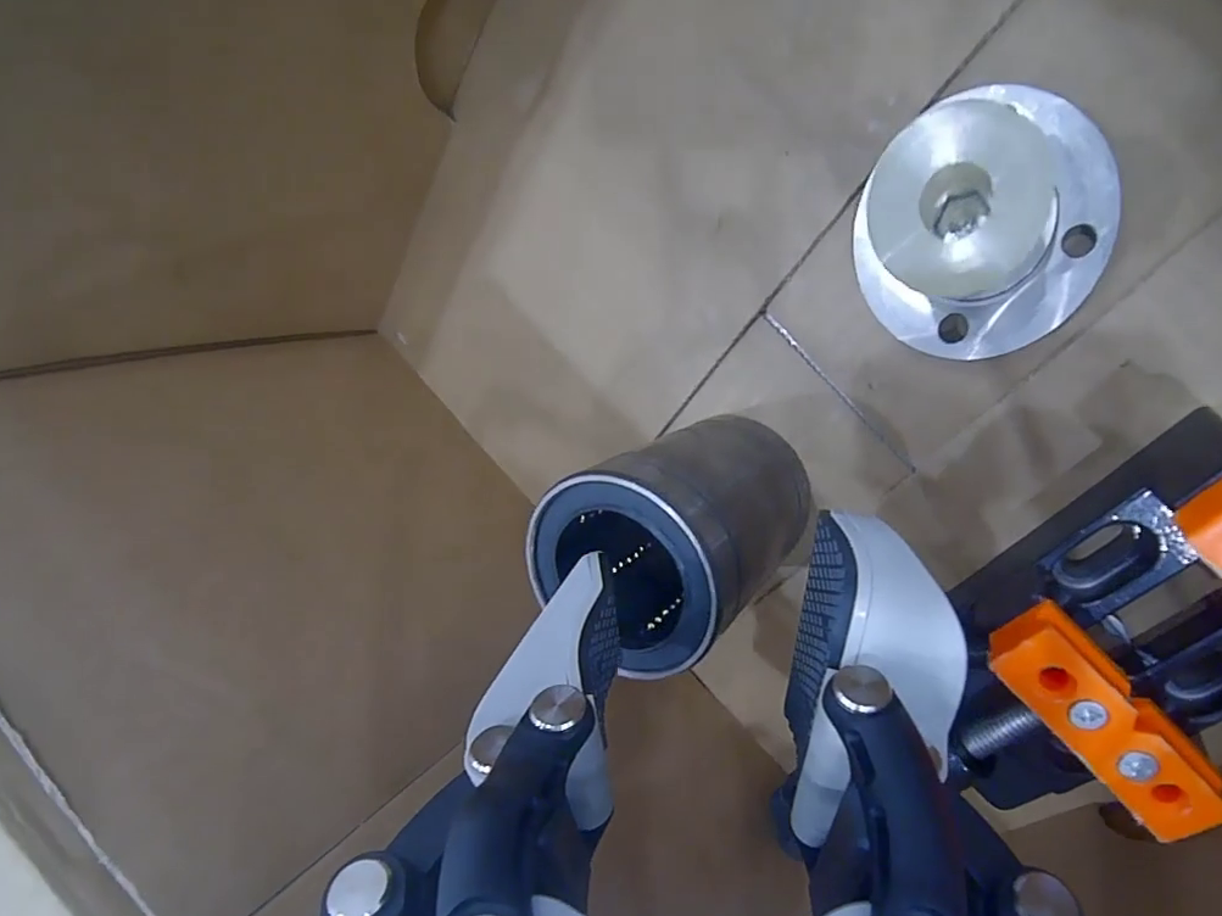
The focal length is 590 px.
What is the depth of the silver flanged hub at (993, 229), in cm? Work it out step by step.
Physical span ~ 5.7 cm
Edge pixels: (899, 135), (1075, 311)
Span in pixels = sqrt((1075 - 899)**2 + (311 - 135)**2) = 249 px
Distance = focal length * physical span / span in pixels = 590 * 5.7 / 249 = 13.5 cm
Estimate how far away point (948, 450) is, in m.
0.16
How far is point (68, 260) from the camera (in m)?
0.12
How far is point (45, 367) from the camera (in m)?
0.14
